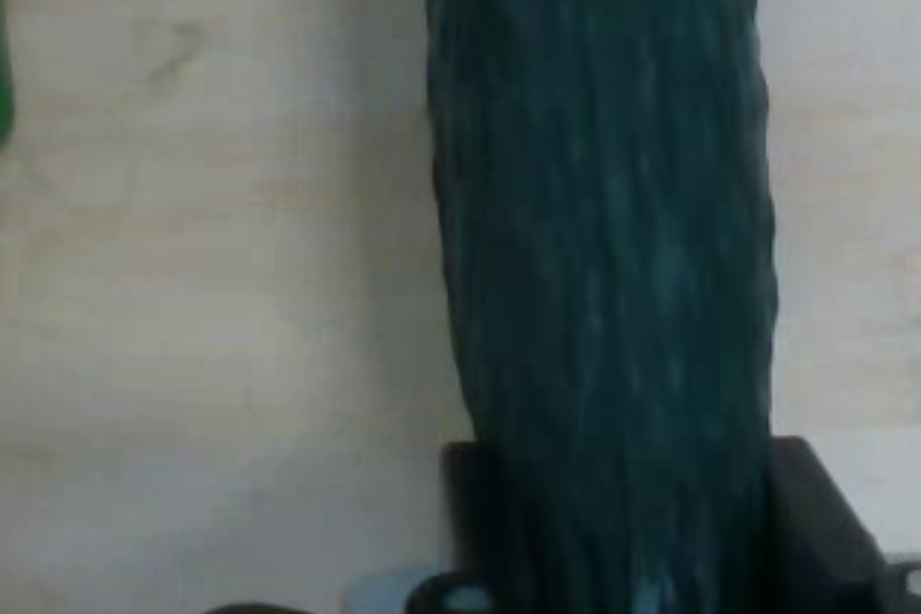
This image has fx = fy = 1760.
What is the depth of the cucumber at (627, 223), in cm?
18.5
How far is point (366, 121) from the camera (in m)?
0.24
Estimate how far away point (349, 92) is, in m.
0.24
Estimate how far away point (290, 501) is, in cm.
22.9
